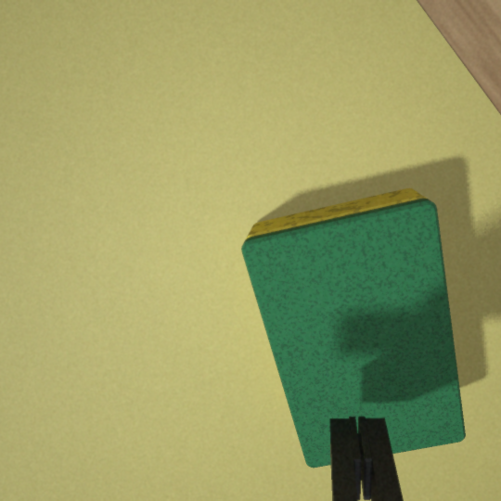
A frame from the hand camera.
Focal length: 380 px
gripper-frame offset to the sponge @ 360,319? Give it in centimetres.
0.2 centimetres to the right / 3.0 centimetres up / 1.6 centimetres forward
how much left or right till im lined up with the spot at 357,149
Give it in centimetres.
0.1 centimetres to the right
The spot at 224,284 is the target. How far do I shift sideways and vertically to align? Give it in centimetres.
4.7 centimetres to the left / 3.1 centimetres up
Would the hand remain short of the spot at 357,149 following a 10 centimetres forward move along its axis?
no
